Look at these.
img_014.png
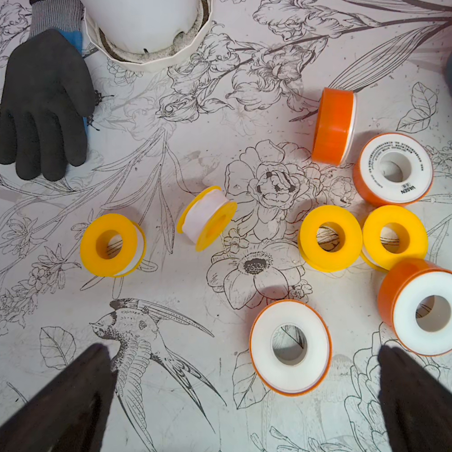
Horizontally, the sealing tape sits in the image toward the left.
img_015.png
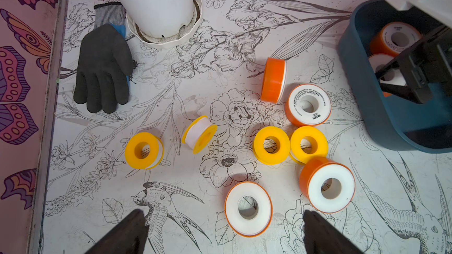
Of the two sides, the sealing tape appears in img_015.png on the left.
